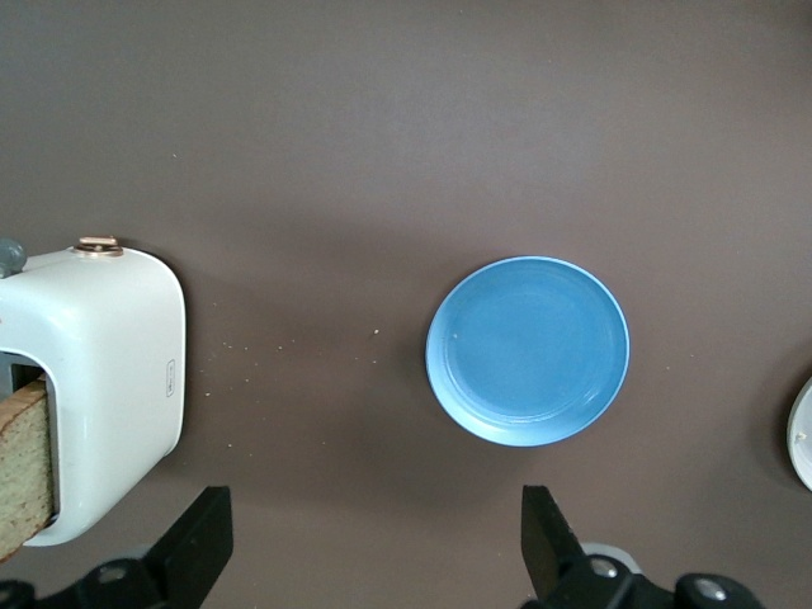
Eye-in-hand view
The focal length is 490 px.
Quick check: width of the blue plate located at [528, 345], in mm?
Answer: Around 197 mm.
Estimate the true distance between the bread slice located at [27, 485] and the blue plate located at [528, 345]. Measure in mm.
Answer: Around 436 mm.
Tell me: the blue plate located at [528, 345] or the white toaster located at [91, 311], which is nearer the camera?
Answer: The white toaster.
